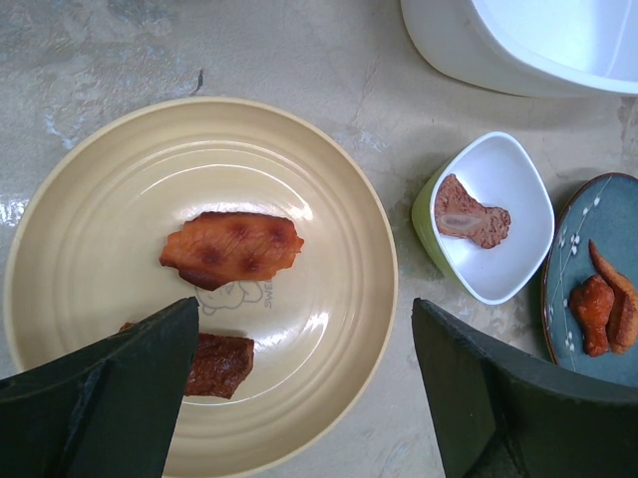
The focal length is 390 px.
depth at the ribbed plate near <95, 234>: 198 millimeters
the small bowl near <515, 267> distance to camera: 280 millimeters
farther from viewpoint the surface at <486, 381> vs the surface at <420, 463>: the surface at <420, 463>
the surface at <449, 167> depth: 239 millimeters
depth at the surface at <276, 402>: 237 millimeters
